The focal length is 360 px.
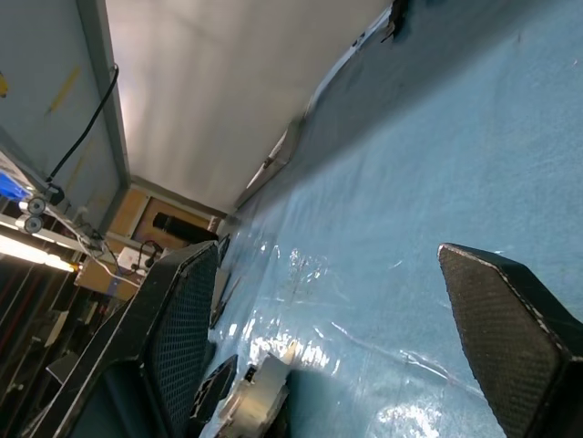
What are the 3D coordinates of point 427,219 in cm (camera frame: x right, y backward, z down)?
(10.6, -27.3, -0.3)

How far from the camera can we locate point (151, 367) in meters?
0.061

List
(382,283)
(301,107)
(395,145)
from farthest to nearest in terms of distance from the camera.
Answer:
1. (301,107)
2. (395,145)
3. (382,283)

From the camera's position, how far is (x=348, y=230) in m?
0.394

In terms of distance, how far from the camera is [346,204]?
428mm

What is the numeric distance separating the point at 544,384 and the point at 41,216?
84.0 cm

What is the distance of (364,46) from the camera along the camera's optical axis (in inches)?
24.77

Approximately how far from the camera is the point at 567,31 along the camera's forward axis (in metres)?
0.219

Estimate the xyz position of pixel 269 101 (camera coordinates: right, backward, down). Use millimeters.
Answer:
(-45, -860, -291)

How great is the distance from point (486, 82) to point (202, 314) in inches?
11.20

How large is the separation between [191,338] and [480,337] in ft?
0.217

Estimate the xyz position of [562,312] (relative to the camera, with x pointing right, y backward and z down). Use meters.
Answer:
(0.050, -0.066, 0.016)

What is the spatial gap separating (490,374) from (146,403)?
71 millimetres

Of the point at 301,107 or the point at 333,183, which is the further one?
the point at 301,107

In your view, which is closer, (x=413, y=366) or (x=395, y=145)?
(x=413, y=366)

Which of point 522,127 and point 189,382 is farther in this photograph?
point 522,127

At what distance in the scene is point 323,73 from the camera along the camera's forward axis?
754 mm

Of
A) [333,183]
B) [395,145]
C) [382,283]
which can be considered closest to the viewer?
[382,283]

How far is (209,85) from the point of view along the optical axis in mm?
849

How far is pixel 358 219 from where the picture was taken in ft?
1.254

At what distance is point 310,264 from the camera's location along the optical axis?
0.458m

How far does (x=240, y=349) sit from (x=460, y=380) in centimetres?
44.8

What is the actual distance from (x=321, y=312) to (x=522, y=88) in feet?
0.849
